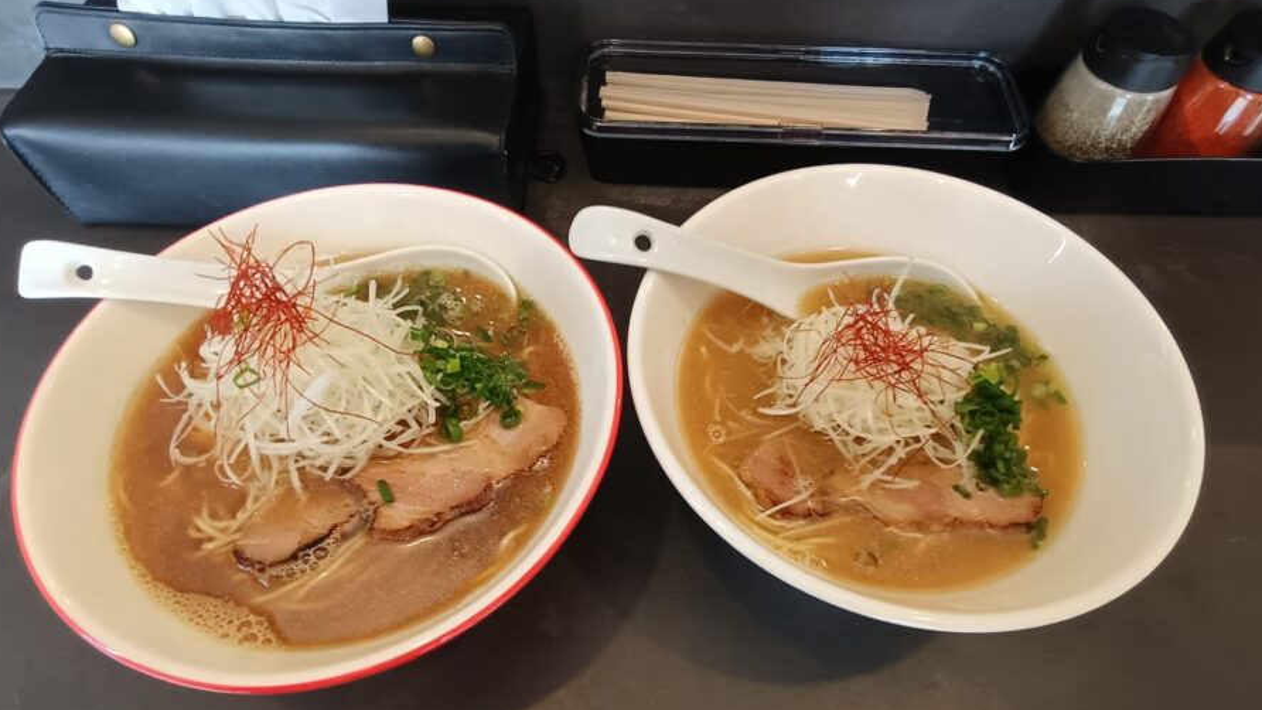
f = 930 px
the white ceramic soup spoon at 204,276 real-world length = 7 inches.
the bowl of shoyu ramen at 317,446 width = 9 inches.
the white ceramic soup spoon at 204,276 ↔ the black napkin holder at 268,109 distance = 3 inches.
